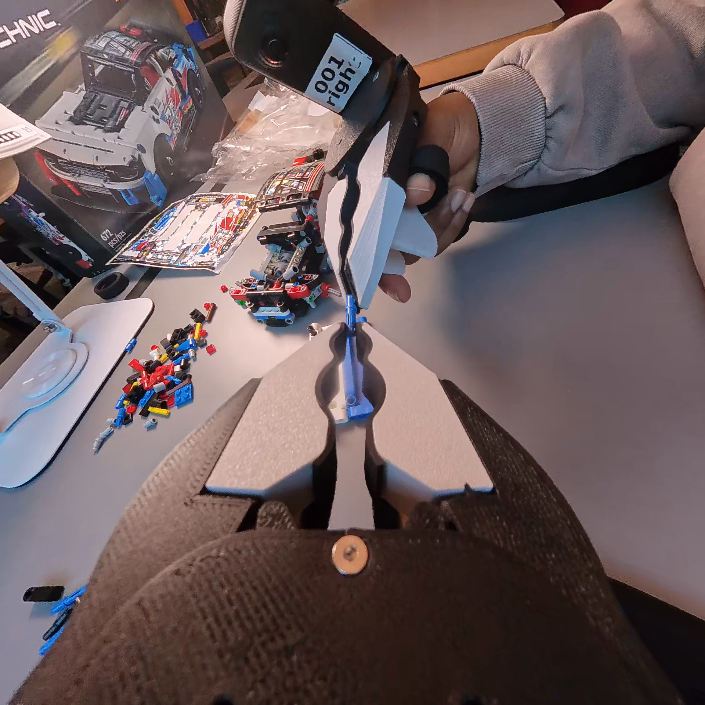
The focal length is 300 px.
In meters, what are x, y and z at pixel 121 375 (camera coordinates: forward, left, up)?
(0.311, 0.243, -0.024)

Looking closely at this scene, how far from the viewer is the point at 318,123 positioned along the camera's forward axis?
458 mm

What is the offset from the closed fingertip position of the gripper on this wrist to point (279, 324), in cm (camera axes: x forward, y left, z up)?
(12.9, 7.0, 1.2)

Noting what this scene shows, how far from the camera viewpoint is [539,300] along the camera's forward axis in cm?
22.1

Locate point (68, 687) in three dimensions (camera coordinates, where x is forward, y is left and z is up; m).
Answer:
(0.038, 0.037, -0.043)

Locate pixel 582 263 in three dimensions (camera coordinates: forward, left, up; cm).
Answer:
(22.8, -17.7, 6.9)

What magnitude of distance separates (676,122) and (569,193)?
0.251ft

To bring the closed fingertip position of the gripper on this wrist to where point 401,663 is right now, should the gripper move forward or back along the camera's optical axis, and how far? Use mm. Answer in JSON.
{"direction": "back", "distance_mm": 113}

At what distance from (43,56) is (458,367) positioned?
604mm

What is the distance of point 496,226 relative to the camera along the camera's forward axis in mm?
278

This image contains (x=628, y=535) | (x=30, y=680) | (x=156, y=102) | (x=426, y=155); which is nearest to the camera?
(x=30, y=680)

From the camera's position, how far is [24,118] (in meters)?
0.354

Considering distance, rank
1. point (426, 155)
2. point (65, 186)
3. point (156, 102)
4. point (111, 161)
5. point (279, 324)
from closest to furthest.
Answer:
point (426, 155) → point (279, 324) → point (65, 186) → point (111, 161) → point (156, 102)

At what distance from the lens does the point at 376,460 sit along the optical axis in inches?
2.81

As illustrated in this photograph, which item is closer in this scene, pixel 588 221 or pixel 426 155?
pixel 426 155

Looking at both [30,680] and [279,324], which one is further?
[279,324]

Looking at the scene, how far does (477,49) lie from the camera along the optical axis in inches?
18.30

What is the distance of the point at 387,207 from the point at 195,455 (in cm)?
13.6

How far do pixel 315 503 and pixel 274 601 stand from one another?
150 millimetres

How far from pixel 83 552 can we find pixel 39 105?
1.673 ft

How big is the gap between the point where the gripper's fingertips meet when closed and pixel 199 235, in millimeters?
371

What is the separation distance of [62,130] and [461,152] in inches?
20.13

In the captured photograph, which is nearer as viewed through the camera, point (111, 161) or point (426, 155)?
point (426, 155)

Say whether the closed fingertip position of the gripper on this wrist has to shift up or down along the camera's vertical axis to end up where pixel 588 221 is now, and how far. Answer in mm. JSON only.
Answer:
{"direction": "up", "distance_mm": 95}

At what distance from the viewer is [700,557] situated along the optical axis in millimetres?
127

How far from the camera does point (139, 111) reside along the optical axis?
45.7 centimetres

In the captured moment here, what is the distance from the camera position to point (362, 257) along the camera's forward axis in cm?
15.0
